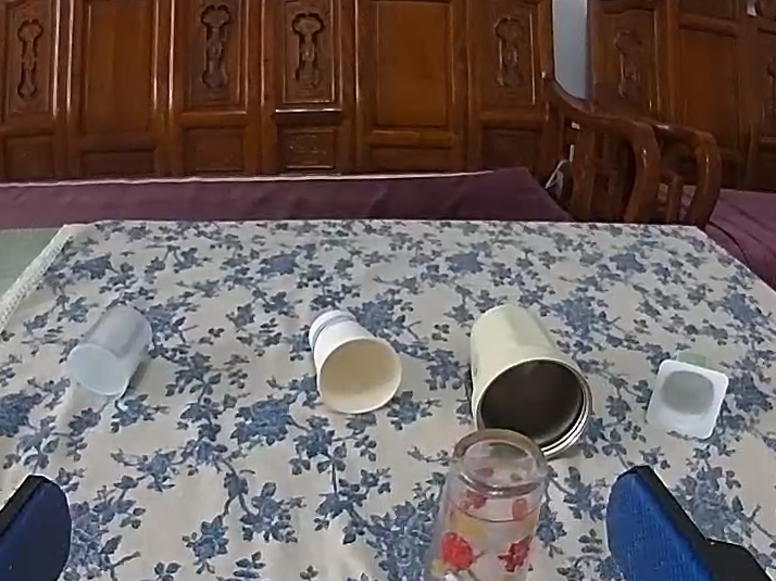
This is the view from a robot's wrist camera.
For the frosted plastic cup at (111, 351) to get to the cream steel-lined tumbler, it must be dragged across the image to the right.
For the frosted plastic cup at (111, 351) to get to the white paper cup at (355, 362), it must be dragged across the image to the right.
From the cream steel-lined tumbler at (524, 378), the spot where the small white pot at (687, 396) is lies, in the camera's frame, 15.4 cm right, 2.3 cm down and 0.7 cm forward.
